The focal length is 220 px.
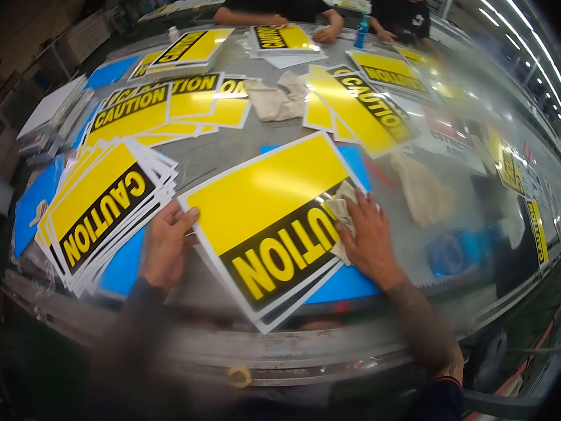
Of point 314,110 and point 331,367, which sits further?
point 314,110

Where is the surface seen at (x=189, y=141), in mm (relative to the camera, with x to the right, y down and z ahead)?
(-228, -177, 504)

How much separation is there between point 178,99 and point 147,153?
0.218 metres

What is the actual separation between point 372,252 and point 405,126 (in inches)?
18.28

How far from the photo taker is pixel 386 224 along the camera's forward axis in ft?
1.339

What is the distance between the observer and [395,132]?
55.4 cm

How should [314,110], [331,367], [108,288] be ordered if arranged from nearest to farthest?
[331,367]
[108,288]
[314,110]

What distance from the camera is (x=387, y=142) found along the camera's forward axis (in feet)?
1.747

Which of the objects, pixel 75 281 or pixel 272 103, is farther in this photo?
pixel 272 103

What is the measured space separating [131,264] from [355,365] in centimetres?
48.5

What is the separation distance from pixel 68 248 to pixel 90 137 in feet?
1.279

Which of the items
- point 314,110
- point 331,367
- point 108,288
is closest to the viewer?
point 331,367

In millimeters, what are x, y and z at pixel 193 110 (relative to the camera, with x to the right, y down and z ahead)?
(-240, -283, 536)

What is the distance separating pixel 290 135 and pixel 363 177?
0.203 meters

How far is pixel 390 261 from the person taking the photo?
34.8 cm

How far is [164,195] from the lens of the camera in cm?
43.5

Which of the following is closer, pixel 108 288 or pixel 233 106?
pixel 108 288

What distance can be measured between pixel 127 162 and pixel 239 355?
523 mm

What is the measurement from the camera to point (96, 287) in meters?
0.335

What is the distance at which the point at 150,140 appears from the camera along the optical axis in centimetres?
48.9

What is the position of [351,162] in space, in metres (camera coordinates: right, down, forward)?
(0.170, -0.113, 0.494)

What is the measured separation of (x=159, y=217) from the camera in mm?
318

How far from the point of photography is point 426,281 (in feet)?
1.281
